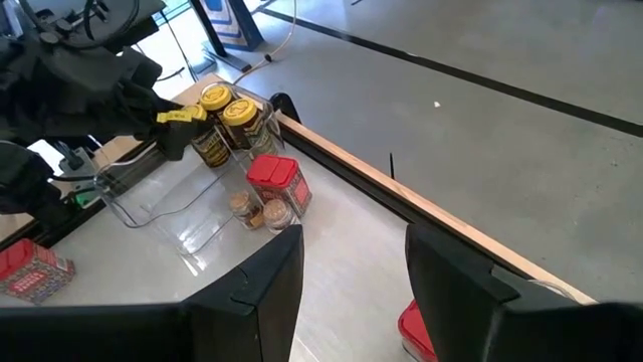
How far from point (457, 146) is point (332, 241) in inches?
52.27

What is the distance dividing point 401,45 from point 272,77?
913 millimetres

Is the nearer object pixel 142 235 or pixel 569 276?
pixel 142 235

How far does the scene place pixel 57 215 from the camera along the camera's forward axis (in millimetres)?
542

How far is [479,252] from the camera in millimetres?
385

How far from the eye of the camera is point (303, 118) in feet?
6.434

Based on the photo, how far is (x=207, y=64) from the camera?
261.9 centimetres

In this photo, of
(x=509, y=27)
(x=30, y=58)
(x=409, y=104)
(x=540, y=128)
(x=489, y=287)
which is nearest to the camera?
(x=489, y=287)

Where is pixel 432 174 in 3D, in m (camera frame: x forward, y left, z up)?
(1.520, -0.487, 0.035)

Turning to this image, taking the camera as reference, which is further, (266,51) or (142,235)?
(266,51)

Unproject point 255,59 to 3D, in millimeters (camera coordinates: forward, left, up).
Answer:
(2503, 559, 940)

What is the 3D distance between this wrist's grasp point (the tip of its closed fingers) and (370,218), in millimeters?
347

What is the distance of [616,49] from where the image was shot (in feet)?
5.720

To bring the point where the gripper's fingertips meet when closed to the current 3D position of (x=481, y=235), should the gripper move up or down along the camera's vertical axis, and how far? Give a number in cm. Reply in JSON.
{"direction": "down", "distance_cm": 4.7}

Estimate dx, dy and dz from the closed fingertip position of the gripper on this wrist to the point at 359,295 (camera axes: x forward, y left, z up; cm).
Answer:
(28.4, -2.7, -11.8)

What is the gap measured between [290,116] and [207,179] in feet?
0.670

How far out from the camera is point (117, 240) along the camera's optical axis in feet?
1.747

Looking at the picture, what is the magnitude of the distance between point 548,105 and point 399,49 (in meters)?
0.981

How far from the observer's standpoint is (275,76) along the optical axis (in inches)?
90.72

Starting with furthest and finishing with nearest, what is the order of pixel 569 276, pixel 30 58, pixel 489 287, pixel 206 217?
pixel 569 276 → pixel 206 217 → pixel 30 58 → pixel 489 287

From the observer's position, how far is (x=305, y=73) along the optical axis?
2.251m

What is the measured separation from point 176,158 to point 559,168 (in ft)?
5.055

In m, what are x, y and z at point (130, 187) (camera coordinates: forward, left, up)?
(0.602, 0.368, -0.010)

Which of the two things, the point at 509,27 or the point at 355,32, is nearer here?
the point at 509,27

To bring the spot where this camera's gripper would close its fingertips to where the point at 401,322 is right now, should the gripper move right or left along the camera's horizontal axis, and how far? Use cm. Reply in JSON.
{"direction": "right", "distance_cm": 5.5}

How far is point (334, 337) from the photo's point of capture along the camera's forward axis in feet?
1.215

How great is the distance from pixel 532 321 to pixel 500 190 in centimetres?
151.9
